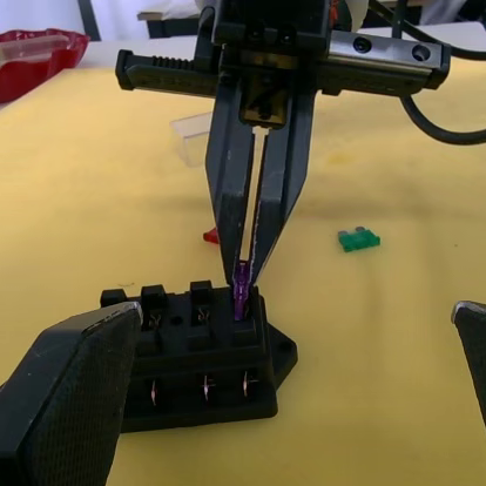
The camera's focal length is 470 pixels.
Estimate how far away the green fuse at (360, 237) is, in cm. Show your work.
Physical span ≈ 1.9 cm
Endpoints: (340, 242), (376, 234)
Span in pixels = √((376 - 340)² + (242 - 234)²) = 37 px
Distance = focal length × physical span / span in pixels = 470 × 1.9 / 37 = 24.1 cm
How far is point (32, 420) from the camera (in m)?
0.059
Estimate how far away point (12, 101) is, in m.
0.552
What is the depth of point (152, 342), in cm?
15.3
